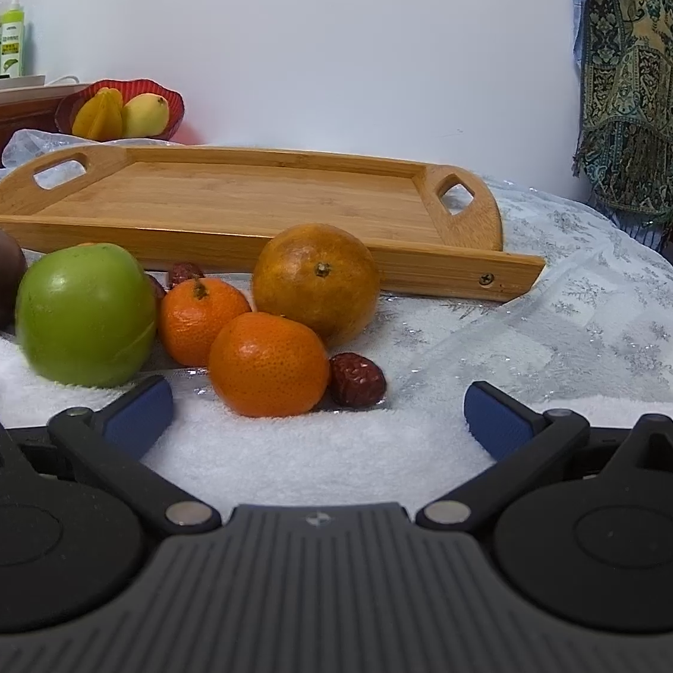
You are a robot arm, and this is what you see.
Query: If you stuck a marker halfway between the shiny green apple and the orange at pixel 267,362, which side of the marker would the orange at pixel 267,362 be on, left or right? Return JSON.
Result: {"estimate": "right"}
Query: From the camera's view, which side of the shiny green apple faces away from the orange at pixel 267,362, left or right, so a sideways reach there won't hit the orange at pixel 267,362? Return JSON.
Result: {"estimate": "left"}
